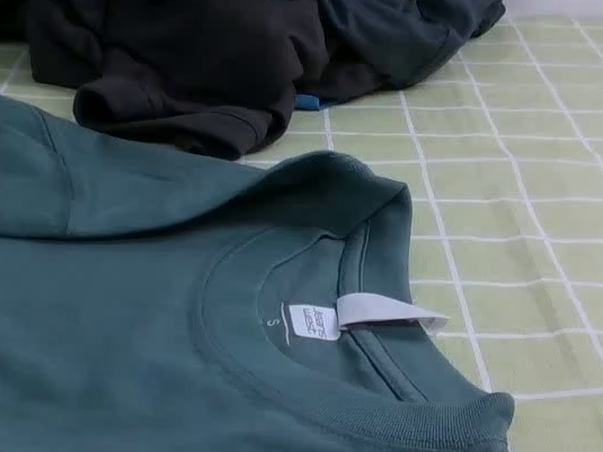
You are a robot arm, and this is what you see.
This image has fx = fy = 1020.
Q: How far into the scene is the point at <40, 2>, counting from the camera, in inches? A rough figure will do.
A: approximately 24 inches
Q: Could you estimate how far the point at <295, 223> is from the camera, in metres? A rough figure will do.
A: approximately 0.47 metres
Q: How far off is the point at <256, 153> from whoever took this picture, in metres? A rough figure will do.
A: approximately 0.56 metres
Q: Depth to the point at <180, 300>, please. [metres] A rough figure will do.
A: approximately 0.41 metres
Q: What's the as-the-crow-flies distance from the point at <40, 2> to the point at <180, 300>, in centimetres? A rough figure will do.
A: approximately 27 centimetres
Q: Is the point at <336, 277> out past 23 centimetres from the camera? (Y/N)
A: Y
